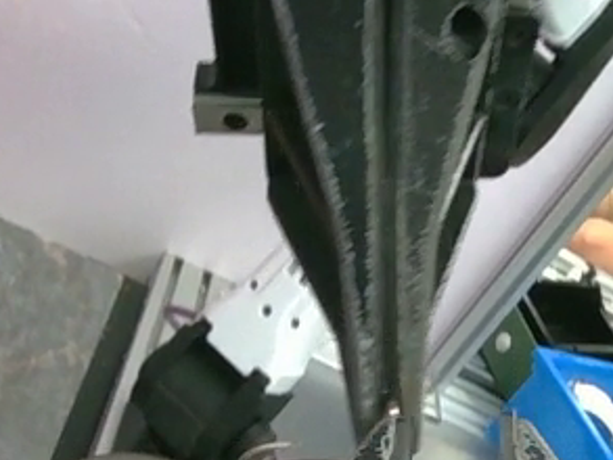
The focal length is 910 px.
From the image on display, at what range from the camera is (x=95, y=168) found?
2.766ft

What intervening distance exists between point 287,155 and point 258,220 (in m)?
0.648

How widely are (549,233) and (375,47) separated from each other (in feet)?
2.298

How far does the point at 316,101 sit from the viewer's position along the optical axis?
0.558ft

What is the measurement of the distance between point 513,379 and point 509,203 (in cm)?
24.5

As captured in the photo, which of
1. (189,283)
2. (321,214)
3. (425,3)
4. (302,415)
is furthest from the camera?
(189,283)

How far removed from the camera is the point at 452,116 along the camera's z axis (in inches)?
6.68

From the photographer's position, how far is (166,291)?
839 mm

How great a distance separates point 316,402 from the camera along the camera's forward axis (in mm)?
820

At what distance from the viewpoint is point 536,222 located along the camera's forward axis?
84.1 cm

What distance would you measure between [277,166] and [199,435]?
34.4 centimetres

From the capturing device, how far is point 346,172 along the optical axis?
6.71 inches

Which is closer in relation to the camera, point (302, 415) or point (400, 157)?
point (400, 157)

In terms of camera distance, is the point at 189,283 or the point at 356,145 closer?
the point at 356,145

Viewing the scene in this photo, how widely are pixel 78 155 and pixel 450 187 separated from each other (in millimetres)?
701

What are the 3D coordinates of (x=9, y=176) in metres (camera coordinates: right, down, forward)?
(-0.253, -0.044, 0.850)

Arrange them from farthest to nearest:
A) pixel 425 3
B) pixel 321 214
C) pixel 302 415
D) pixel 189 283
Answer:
pixel 189 283, pixel 302 415, pixel 321 214, pixel 425 3

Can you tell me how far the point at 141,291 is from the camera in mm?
826

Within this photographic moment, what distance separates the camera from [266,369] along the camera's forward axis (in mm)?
536

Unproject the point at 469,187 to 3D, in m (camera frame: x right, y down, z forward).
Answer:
(0.040, -0.010, 0.219)

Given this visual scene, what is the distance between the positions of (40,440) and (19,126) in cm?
30.6

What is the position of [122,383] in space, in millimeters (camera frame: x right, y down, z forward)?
(-137, 118, 714)
